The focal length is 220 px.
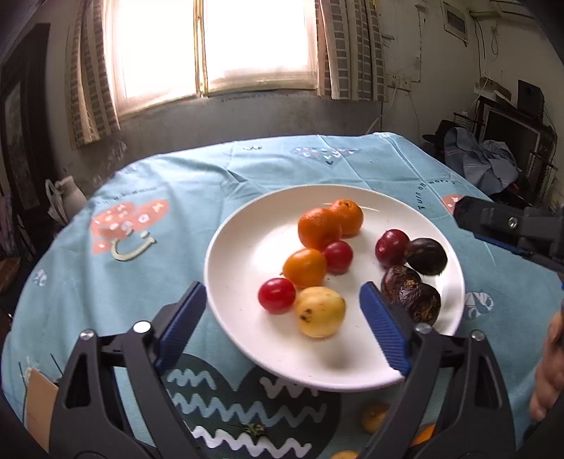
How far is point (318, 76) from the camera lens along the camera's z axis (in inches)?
30.85

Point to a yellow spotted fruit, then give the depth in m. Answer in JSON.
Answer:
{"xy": [319, 311], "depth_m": 0.139}

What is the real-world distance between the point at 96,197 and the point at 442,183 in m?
0.745

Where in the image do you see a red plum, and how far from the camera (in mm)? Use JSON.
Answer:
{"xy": [391, 247], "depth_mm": 192}

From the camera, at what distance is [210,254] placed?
193mm

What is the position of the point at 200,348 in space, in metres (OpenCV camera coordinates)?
(-0.068, 0.104, 0.151)

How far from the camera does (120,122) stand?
31.66 inches

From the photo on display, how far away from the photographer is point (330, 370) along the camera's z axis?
125mm

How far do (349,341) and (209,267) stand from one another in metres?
0.134

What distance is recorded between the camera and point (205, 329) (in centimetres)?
16.5

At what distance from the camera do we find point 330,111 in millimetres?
972

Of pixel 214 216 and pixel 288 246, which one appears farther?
pixel 214 216

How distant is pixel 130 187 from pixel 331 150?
46.8 centimetres

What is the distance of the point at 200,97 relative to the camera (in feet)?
2.716

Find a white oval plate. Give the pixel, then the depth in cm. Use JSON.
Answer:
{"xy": [243, 254], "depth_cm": 22.4}

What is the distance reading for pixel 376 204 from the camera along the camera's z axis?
0.275 metres

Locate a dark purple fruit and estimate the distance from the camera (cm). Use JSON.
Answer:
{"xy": [425, 256], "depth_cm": 15.8}

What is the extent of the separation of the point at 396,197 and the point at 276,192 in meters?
0.190

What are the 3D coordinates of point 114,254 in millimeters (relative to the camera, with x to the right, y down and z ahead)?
(-224, 41, 224)

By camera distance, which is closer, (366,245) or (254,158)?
(366,245)
